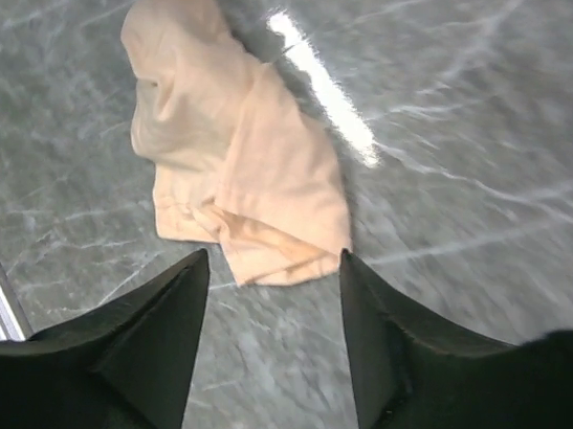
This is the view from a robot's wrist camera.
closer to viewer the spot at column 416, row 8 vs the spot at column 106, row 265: spot at column 416, row 8
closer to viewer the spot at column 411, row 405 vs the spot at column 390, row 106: spot at column 411, row 405
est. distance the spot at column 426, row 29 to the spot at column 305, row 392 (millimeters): 286
